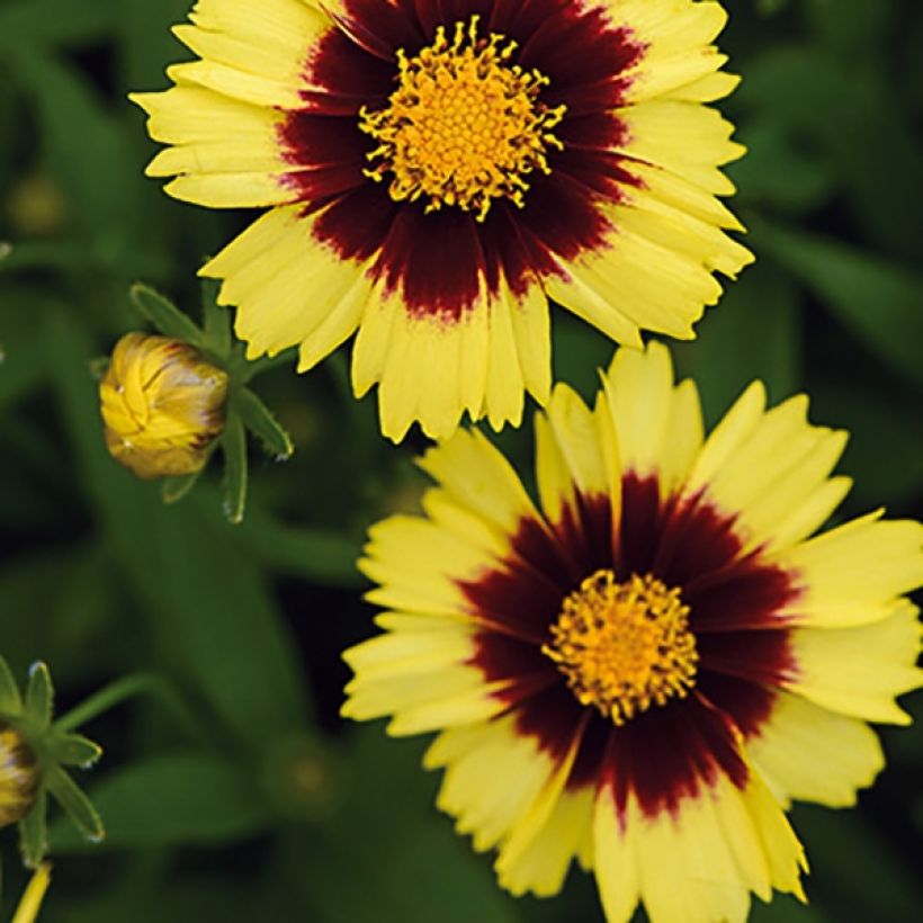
Give me the depth of the leaf @ [181, 570]. Measure in centimetres. Round it.
Answer: 24 cm.
Length of the straight line joining the flower bud @ [161, 405] and the leaf @ [181, 570]? Measure in centimetres. Round it.
Answer: 5 cm.
Under 15 cm from the camera, the narrow leaf @ [173, 804]?
Answer: No.
I'm checking: pixel [340, 3] further than 8.2 cm from the camera?
Answer: Yes.
